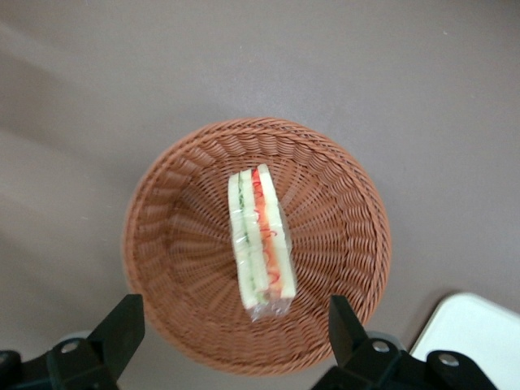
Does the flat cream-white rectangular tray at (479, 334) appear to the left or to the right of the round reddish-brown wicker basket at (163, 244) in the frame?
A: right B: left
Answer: A
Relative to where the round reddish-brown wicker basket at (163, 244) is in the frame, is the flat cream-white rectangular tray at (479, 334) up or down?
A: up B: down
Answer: B
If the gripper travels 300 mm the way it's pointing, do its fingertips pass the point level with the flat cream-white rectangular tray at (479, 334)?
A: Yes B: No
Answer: A
